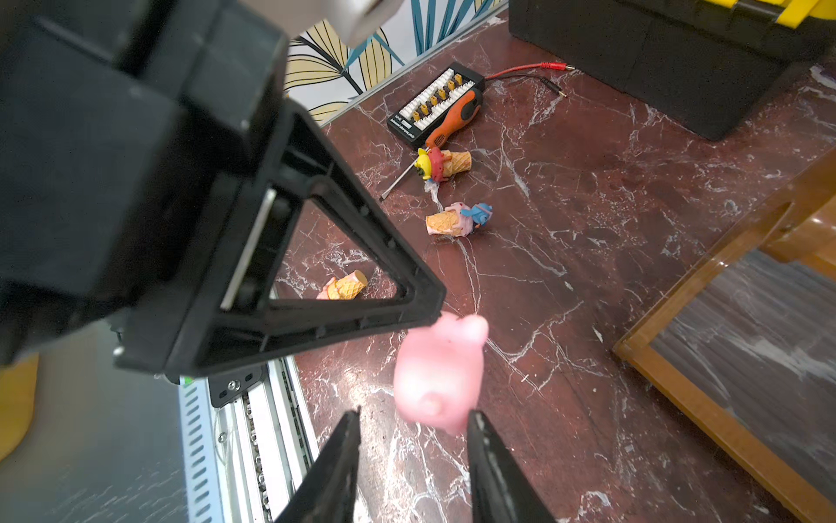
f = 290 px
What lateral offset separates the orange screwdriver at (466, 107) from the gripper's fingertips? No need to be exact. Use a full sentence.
With respect to the gripper tips, the lateral displacement of the orange screwdriver at (466, 107) is 3 inches to the right.
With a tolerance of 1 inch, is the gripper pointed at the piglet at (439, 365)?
Yes
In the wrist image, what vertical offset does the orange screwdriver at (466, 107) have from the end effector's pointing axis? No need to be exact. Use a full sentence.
In the end effector's frame, the orange screwdriver at (466, 107)'s up/down displacement from the approach line is 3 inches up.
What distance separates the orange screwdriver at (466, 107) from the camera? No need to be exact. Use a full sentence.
The range from the camera to the orange screwdriver at (466, 107) is 16 inches.
